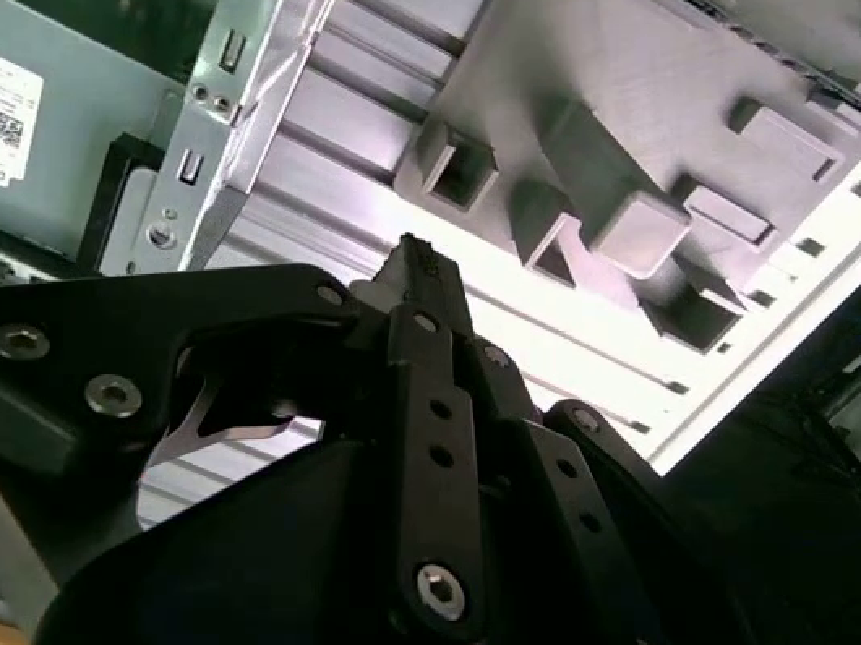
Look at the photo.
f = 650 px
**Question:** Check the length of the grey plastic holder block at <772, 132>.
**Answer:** 0.064 metres

